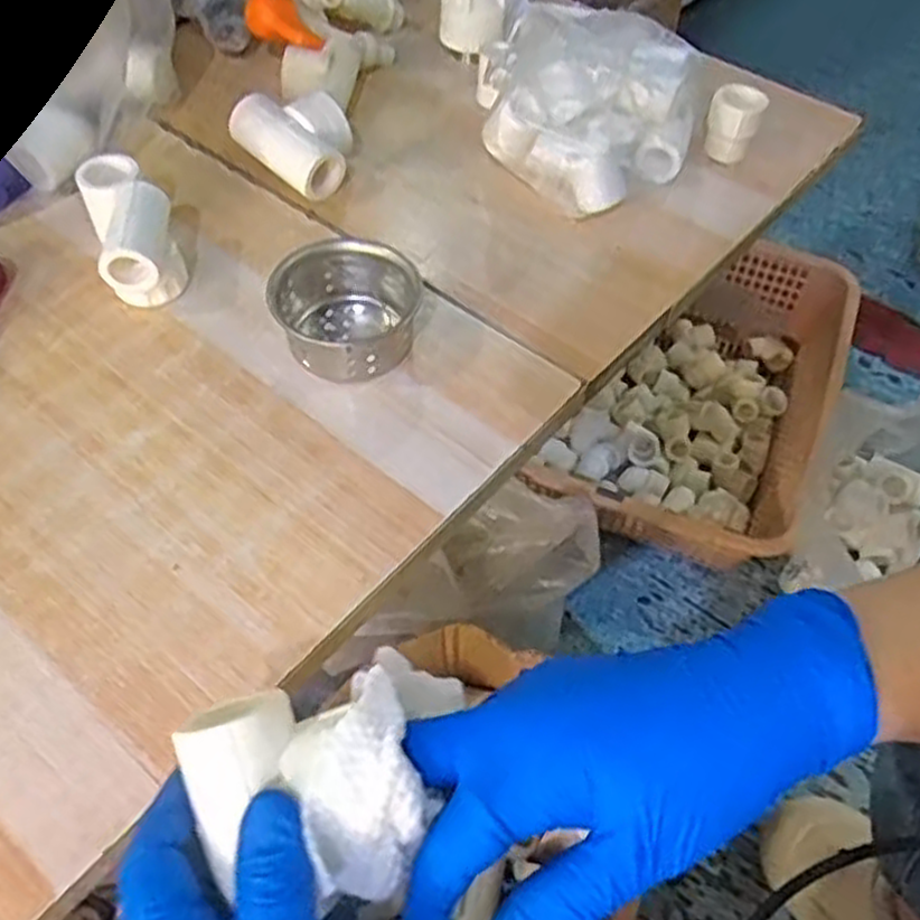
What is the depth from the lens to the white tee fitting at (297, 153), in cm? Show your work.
Edges: (229, 132), (351, 132)
Real span across the line of sight ≈ 7.5 cm
Apparent span = 351 - 229 = 122 px
Focal length ≈ 850 px
Depth = focal length * real span / apparent span = 850 * 7.5 / 122 = 52.3 cm
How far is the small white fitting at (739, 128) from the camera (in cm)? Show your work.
Edges: (747, 85), (715, 161)
Real span across the line of sight ≈ 5.5 cm
Apparent span = sqrt((747 - 715)^2 + (161 - 85)^2) = 82 px
Depth = focal length * real span / apparent span = 850 * 5.5 / 82 = 57.0 cm
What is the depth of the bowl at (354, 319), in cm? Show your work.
Edges: (265, 298), (422, 298)
Real span across the line of sight ≈ 8.2 cm
Apparent span = 422 - 265 = 157 px
Depth = focal length * real span / apparent span = 850 * 8.2 / 157 = 44.4 cm
